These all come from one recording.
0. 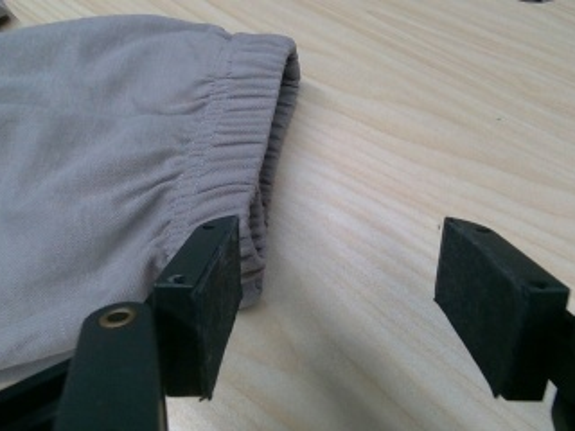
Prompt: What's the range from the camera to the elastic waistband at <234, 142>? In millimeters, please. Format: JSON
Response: {"answer_mm": 143}

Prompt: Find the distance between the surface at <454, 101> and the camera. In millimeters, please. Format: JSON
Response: {"answer_mm": 193}

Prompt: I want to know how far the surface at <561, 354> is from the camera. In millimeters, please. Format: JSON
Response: {"answer_mm": 67}

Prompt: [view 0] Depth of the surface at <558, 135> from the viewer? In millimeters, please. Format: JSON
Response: {"answer_mm": 180}

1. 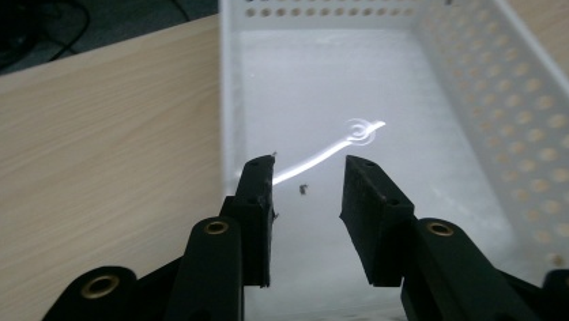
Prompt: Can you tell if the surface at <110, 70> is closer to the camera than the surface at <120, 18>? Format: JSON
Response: {"answer": true}

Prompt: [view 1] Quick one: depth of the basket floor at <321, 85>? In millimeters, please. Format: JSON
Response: {"answer_mm": 280}

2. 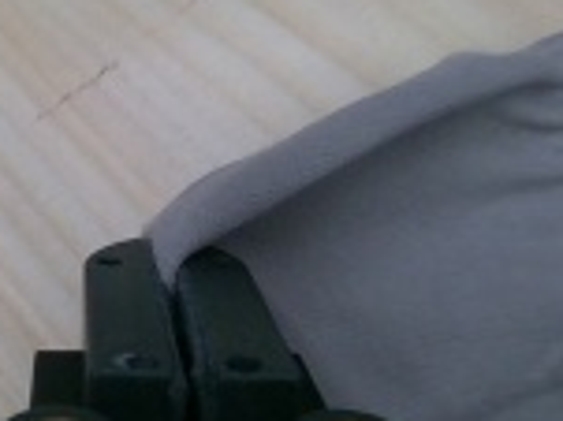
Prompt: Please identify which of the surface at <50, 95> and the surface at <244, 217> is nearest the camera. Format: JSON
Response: {"answer": "surface at <244, 217>"}

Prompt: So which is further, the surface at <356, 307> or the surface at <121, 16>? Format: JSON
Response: {"answer": "surface at <121, 16>"}

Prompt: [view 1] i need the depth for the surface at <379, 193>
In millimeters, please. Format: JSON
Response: {"answer_mm": 80}

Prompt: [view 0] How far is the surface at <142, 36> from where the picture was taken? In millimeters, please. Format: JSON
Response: {"answer_mm": 176}

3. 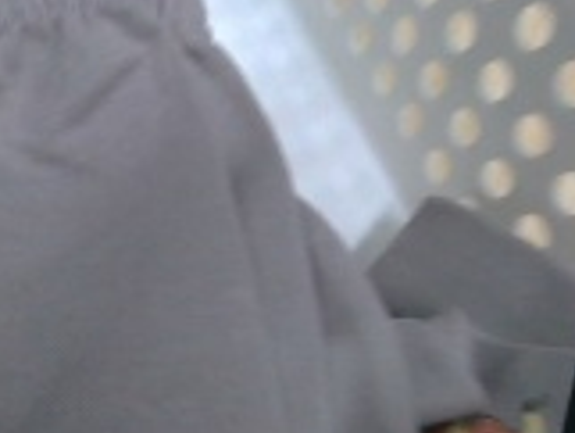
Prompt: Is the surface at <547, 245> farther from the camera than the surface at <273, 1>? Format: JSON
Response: {"answer": false}

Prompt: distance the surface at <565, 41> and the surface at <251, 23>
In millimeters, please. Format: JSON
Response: {"answer_mm": 114}

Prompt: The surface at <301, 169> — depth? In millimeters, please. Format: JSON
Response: {"answer_mm": 227}

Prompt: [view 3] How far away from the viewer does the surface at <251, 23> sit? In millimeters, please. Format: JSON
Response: {"answer_mm": 253}

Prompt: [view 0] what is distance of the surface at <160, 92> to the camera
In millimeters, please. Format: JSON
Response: {"answer_mm": 165}

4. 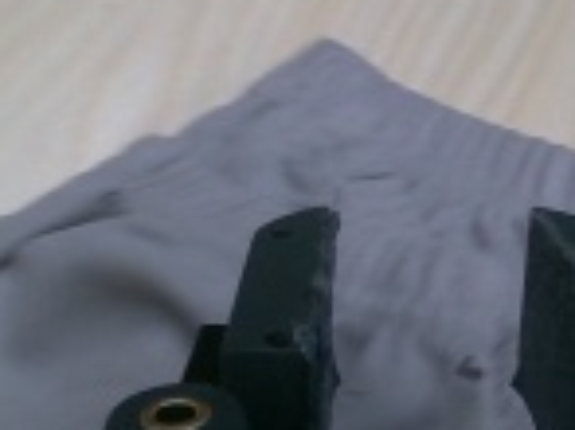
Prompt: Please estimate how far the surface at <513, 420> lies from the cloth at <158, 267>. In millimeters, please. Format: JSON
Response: {"answer_mm": 104}

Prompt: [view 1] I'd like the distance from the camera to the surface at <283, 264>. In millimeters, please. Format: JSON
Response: {"answer_mm": 197}

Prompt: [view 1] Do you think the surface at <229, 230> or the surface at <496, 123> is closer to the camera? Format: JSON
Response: {"answer": "surface at <229, 230>"}

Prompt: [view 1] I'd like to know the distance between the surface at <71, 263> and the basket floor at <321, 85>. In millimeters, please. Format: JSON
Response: {"answer_mm": 240}

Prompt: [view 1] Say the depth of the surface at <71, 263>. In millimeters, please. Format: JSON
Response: {"answer_mm": 190}

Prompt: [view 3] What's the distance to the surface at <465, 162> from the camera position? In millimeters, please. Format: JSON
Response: {"answer_mm": 199}

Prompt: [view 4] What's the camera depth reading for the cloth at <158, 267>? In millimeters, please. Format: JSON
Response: {"answer_mm": 237}

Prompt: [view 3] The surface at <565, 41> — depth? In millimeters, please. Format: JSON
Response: {"answer_mm": 162}

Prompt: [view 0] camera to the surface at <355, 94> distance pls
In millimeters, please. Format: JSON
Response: {"answer_mm": 197}

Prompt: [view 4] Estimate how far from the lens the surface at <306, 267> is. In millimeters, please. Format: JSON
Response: {"answer_mm": 93}

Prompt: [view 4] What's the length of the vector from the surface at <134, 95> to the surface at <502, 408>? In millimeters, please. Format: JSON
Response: {"answer_mm": 147}

